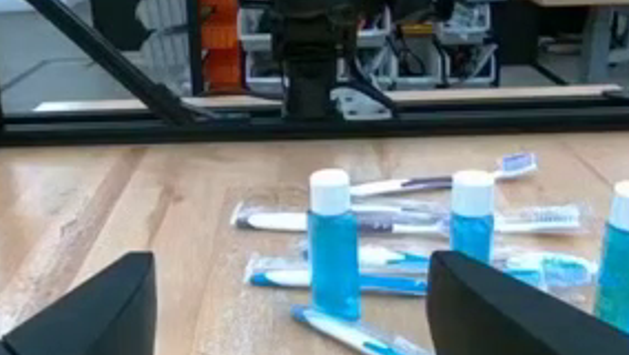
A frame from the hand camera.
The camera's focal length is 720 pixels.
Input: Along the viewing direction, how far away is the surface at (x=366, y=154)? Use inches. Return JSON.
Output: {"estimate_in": 28.4}
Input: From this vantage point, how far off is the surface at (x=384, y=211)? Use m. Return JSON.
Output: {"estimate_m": 0.585}
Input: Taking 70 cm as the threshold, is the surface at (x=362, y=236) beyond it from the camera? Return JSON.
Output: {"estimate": false}
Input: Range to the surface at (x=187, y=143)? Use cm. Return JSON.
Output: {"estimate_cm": 76.4}
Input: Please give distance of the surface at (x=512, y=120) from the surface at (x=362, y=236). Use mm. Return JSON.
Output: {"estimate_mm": 297}
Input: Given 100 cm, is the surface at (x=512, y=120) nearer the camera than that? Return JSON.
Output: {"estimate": true}
